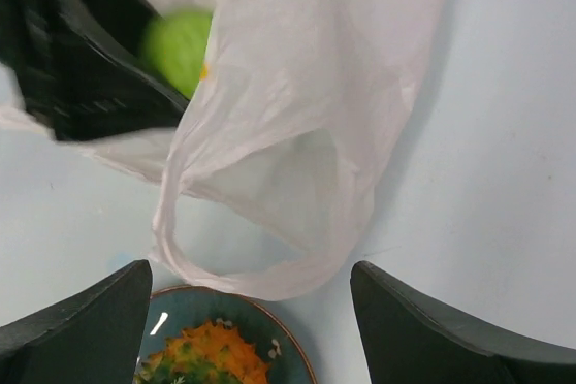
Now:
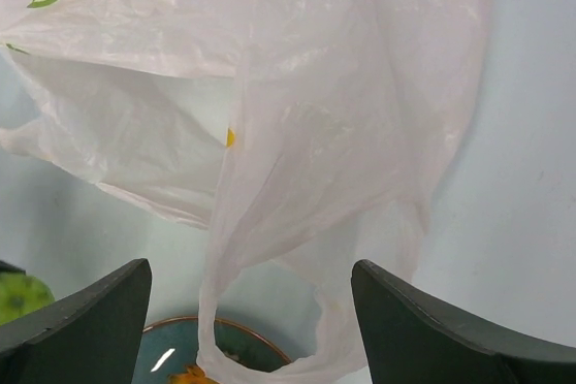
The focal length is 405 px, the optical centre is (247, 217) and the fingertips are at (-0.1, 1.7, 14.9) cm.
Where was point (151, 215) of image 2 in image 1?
[142, 187]
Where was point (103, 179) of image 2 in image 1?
[97, 152]
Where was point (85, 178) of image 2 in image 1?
[78, 151]
